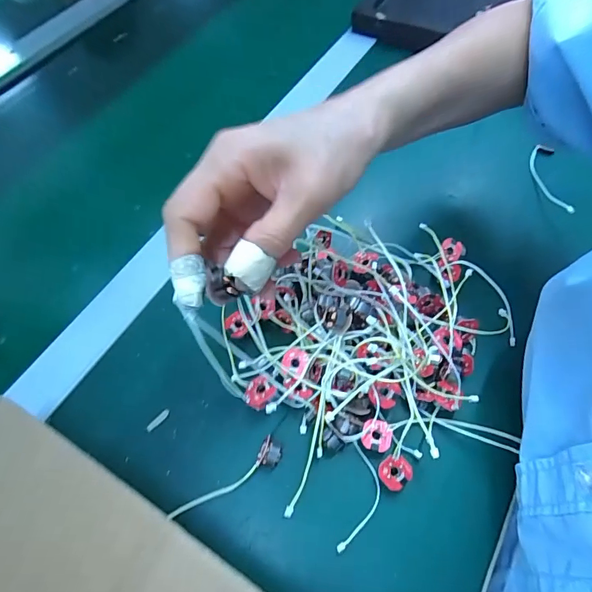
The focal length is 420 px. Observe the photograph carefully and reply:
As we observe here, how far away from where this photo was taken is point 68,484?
223 mm

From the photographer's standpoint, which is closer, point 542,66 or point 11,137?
point 542,66

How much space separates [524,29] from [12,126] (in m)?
0.575

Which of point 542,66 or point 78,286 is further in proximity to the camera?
point 78,286

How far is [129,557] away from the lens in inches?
8.22

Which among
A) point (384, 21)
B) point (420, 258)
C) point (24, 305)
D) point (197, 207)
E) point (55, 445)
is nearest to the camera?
point (197, 207)

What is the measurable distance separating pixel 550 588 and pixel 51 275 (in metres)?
0.664

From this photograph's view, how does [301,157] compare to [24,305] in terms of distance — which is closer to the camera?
[301,157]

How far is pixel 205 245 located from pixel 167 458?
6.11 inches

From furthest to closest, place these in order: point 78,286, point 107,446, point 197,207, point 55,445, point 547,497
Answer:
point 78,286 > point 107,446 > point 55,445 > point 547,497 > point 197,207

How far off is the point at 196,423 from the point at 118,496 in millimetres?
78

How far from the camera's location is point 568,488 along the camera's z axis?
0.634 feet

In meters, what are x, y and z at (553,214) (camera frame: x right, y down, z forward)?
(0.228, -0.072, 0.369)

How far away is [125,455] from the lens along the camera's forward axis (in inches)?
11.12

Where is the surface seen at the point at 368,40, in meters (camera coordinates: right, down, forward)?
(0.088, -0.309, 0.504)

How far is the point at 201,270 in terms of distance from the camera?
0.185 meters

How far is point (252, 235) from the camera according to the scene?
0.189 meters

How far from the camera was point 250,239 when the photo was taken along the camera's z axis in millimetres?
189

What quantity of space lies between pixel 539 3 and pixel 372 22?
0.293m

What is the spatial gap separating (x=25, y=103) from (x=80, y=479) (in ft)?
1.685

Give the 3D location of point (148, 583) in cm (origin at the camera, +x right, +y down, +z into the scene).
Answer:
(-7.2, 14.0, 20.3)

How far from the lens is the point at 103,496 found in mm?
219

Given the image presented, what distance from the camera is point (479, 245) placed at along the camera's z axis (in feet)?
1.338
